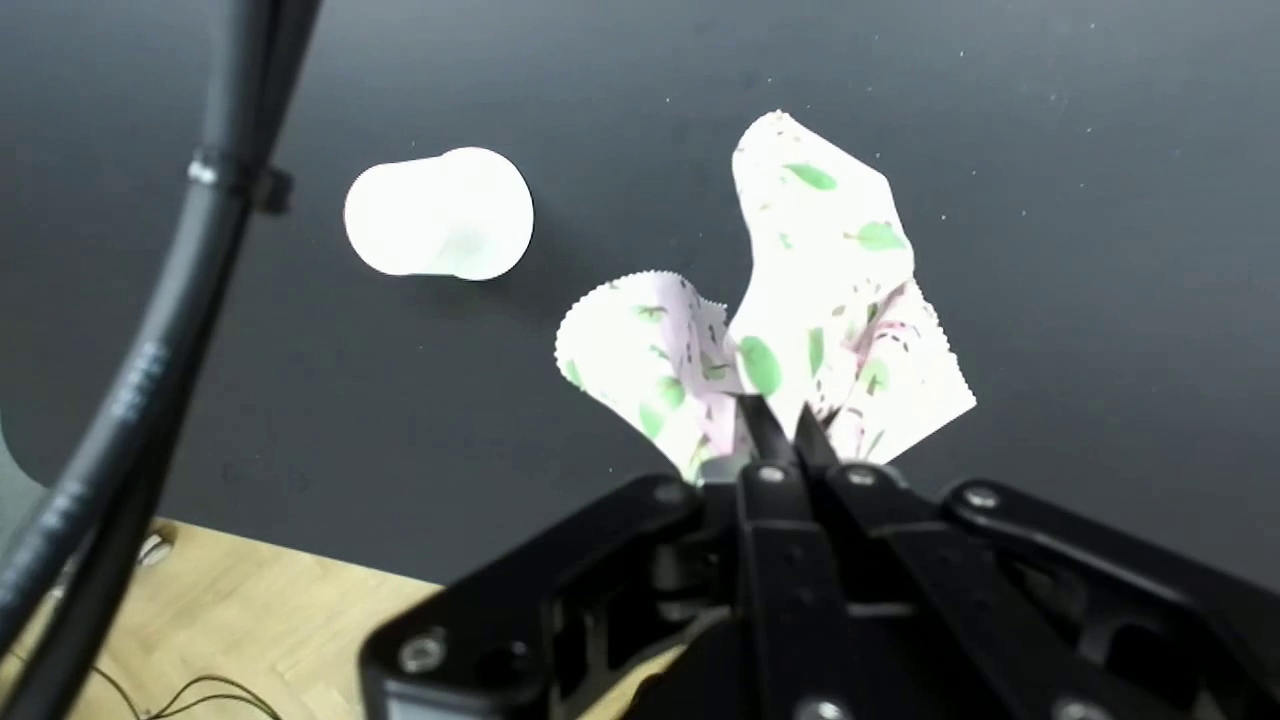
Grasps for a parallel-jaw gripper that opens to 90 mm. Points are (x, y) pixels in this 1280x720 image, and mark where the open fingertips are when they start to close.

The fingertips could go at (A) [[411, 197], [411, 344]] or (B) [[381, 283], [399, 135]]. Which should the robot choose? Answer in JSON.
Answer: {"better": "B", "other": "finger_hits_object"}

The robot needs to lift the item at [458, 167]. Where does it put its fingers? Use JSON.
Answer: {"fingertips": [[415, 293], [421, 140]]}

